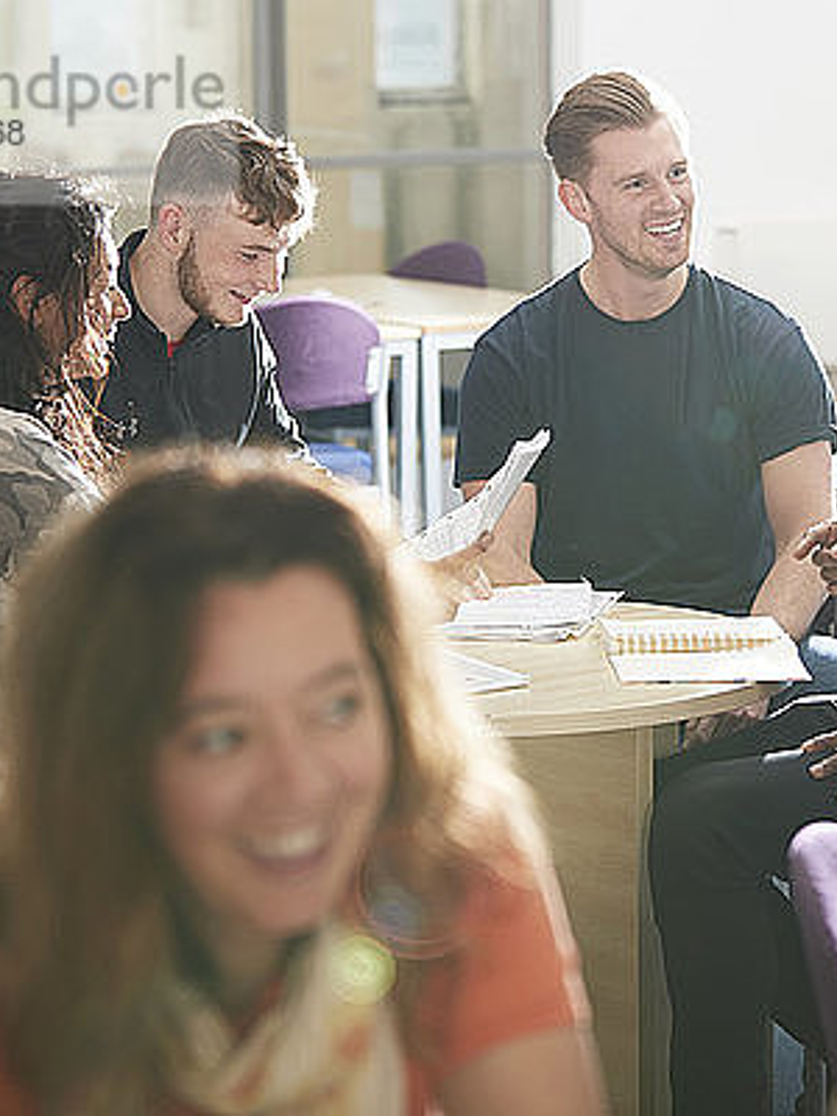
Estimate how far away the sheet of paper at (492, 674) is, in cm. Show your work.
Opposite edges: (447, 658), (528, 685)
Real size ~ 10.2 cm
Size in the image = sqrt((528 - 447)**2 + (685 - 658)**2) = 85 px
Focal length ~ 2360 px
Depth = focal length * real size / size in the image = 2360 * 10.2 / 85 = 283.2 cm
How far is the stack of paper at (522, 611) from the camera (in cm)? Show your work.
Opposite edges: (455, 614), (613, 608)
Real size ~ 20.9 cm
Size in the image = sqrt((613 - 455)**2 + (614 - 608)**2) = 158 px
Depth = focal length * real size / size in the image = 2360 * 20.9 / 158 = 312.2 cm
